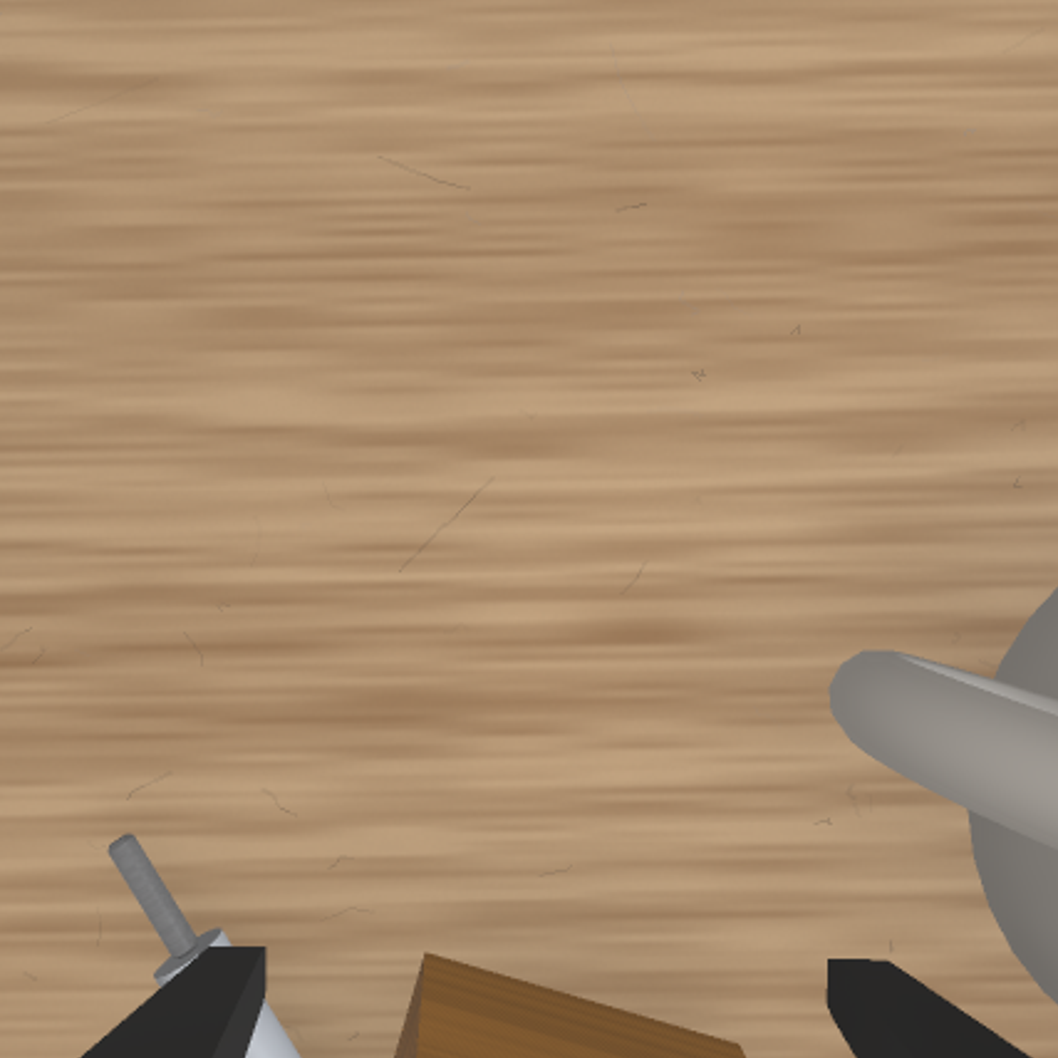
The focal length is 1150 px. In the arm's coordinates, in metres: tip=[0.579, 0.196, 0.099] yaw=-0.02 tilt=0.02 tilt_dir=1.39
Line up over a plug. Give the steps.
Plug: pixel (271, 1044)
Going straight down, the gripper lands at: (530, 887)
Offset right in the picture ≈ -0.035 m
Offset up in the picture ≈ -0.019 m
Picture right, in the arm's axes = (cos(yaw), sin(yaw)) = (cos(-0.02), sin(-0.02)) = (1.000, -0.020)
Picture up, in the arm's axes = (-sin(yaw), cos(yaw)) = (0.020, 1.000)
Move = offset right * picture right + offset up * picture up = -0.035 * (1.000, -0.020) + (-0.019) * (0.020, 1.000) = (-0.035, -0.018) m
Goal = tip + move = (0.579, 0.196) + (-0.035, -0.018) = (0.544, 0.178) m
Length of the move = sqrt((-0.035)^2 + (-0.018)^2) = 0.039 m
Lined up before moving (within 0.02 m)? 0.039 >= 0.02, so no
